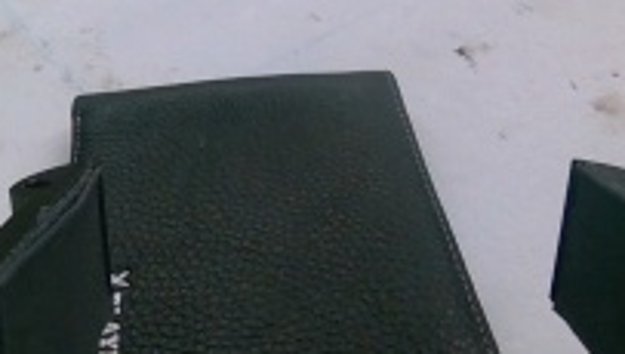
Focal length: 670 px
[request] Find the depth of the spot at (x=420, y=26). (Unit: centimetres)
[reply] 25.3 centimetres
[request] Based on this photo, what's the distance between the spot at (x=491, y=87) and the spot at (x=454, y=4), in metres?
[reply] 0.051 metres
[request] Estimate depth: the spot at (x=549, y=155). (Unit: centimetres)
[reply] 20.8 centimetres
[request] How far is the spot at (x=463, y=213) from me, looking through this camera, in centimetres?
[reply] 19.1 centimetres
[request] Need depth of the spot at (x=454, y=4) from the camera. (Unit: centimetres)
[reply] 26.4 centimetres
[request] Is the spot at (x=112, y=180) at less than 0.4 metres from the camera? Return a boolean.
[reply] true
